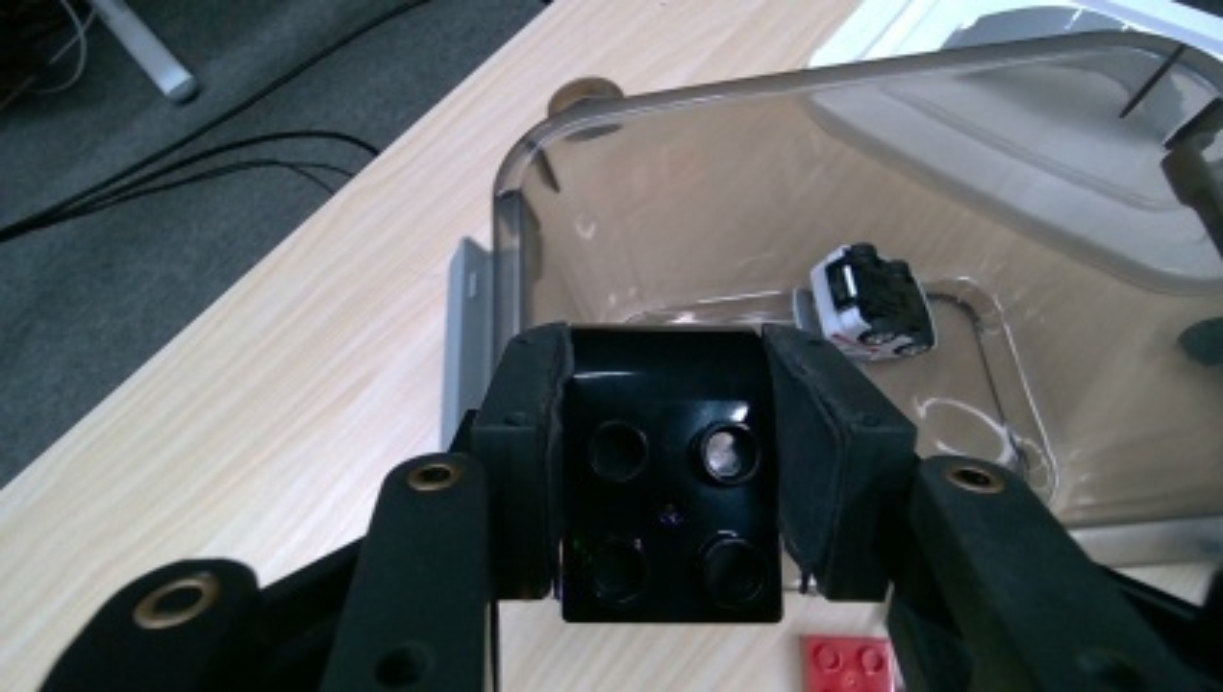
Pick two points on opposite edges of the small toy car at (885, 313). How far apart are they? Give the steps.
Real size ≈ 6.2 cm
Edges: (812, 277), (934, 337)
Apparent size = sqrt((934 - 812)^2 + (337 - 277)^2) = 136 px
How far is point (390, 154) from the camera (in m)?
0.401
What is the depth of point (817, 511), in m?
0.080
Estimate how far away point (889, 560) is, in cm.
7.5
